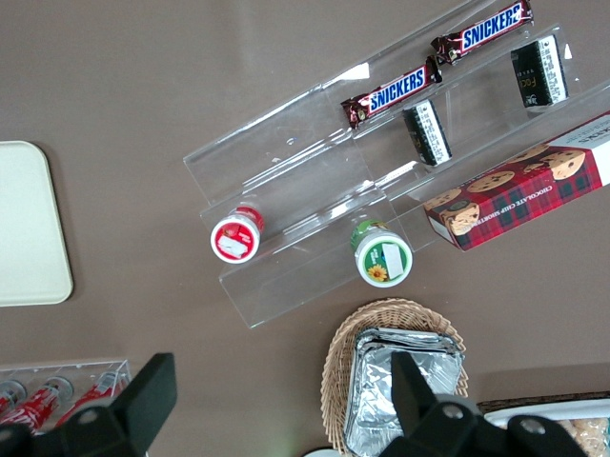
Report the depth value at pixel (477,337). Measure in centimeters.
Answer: 63.5
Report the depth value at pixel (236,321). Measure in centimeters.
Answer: 61.5
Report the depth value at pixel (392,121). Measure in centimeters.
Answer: 53.5
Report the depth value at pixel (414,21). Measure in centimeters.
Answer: 51.9
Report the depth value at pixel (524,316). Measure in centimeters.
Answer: 62.7
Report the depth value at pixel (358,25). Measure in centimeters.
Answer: 51.9
